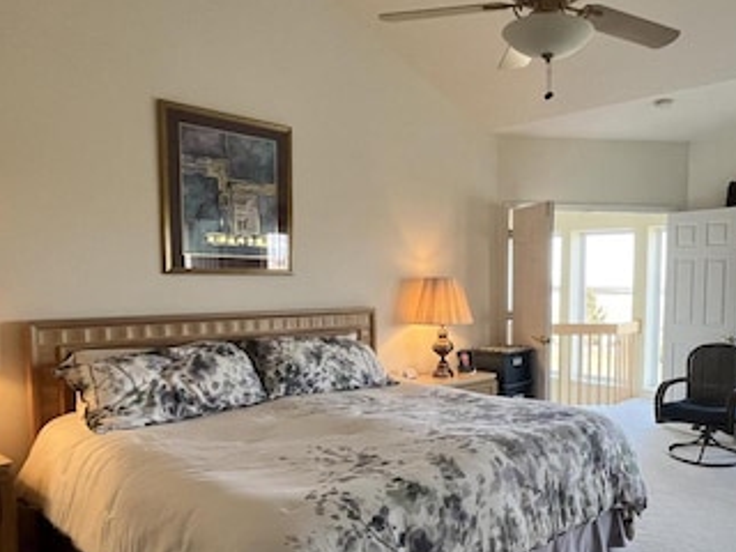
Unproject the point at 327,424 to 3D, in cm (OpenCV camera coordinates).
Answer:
(-15, 68, 298)

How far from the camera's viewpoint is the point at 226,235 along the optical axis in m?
4.07

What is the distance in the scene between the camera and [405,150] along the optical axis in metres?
4.95

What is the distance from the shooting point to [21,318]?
136 inches

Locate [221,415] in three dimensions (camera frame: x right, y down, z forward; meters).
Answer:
(-0.67, 0.69, 3.31)

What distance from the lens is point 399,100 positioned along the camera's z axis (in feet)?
16.1

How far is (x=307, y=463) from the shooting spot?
237cm

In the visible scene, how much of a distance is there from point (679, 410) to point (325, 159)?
307 cm

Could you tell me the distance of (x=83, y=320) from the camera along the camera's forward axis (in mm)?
3590

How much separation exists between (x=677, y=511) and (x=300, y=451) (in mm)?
2379

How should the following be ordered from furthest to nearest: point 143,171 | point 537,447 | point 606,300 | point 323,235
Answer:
1. point 606,300
2. point 323,235
3. point 143,171
4. point 537,447

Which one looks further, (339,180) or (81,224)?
(339,180)

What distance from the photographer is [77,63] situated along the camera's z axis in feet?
11.8

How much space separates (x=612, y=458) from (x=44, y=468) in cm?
250

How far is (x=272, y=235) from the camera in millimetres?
4265

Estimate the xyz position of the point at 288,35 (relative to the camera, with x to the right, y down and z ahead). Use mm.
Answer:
(-430, -1484, 4352)

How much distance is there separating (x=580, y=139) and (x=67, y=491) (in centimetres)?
455

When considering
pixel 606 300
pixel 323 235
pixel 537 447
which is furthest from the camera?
pixel 606 300

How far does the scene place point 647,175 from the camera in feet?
17.9

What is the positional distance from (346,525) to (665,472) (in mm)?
3183

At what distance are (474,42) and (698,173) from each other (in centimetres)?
244

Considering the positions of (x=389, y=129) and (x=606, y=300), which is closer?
(x=389, y=129)
